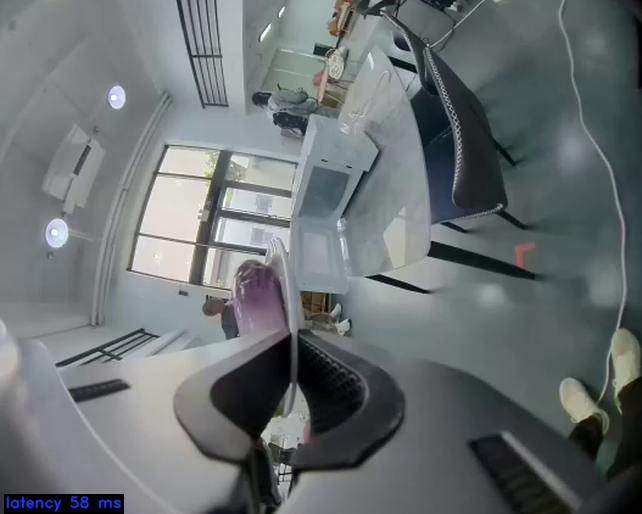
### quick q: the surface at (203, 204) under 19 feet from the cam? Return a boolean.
true

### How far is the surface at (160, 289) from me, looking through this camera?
10.4 feet

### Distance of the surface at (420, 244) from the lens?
1.4 feet

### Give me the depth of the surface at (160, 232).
11.0 feet

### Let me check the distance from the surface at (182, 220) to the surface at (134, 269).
5.5 feet

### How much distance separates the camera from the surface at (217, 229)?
12.4 feet

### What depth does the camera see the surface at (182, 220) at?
11.6 feet

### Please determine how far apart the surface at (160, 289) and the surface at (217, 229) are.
6.2 feet

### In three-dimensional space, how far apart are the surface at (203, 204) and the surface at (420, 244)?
15.2 feet

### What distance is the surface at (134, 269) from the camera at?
10.1 feet

